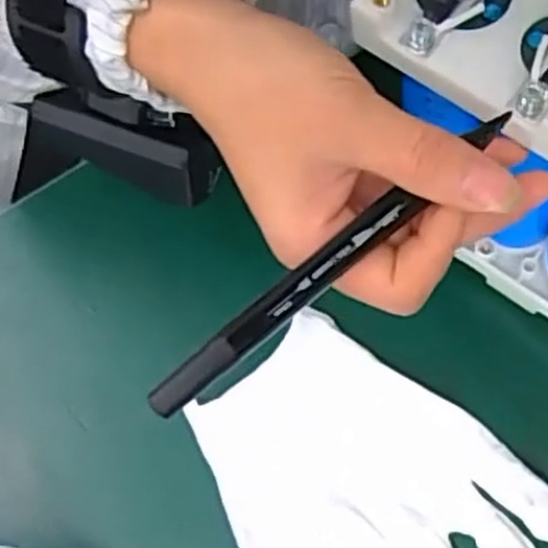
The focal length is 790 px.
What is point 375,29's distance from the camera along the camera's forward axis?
0.26 m

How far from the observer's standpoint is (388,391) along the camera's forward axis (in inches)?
13.93

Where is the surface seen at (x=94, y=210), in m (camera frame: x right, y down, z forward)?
(-0.089, -0.033, 0.419)

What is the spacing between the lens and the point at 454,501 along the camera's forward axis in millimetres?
334

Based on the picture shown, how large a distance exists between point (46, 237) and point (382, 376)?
18.6 centimetres

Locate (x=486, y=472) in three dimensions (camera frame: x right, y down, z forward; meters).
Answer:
(0.093, 0.087, 0.335)

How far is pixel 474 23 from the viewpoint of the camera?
10.01 inches

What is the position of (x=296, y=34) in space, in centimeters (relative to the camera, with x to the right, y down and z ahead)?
(0.7, -6.9, 22.8)

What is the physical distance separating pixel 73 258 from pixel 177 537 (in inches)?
5.82

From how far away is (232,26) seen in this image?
0.23 m

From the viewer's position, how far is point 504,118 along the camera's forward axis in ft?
0.77

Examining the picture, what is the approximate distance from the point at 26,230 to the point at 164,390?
0.23 metres

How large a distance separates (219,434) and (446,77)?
19.2 cm

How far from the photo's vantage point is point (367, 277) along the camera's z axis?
0.23 metres

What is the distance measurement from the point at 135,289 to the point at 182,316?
28 mm

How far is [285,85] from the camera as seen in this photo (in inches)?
8.91

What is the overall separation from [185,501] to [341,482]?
75 mm

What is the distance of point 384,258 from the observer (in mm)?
228
